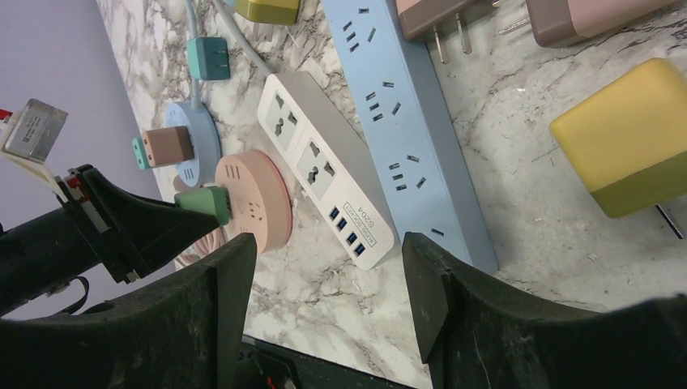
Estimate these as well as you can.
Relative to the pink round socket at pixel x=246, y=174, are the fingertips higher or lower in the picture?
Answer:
The fingertips are lower in the picture.
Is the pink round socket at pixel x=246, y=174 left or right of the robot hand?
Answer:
Should be left.
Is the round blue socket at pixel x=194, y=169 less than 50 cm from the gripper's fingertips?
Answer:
yes
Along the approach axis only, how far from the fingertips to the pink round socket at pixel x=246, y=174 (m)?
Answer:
I'd say 0.149 m.
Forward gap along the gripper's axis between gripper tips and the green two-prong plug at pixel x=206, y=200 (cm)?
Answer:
Close to 14.7 cm.
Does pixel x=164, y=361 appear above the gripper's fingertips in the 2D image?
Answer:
No.
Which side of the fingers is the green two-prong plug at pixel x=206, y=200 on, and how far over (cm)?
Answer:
Something like 13.5 cm to the left.
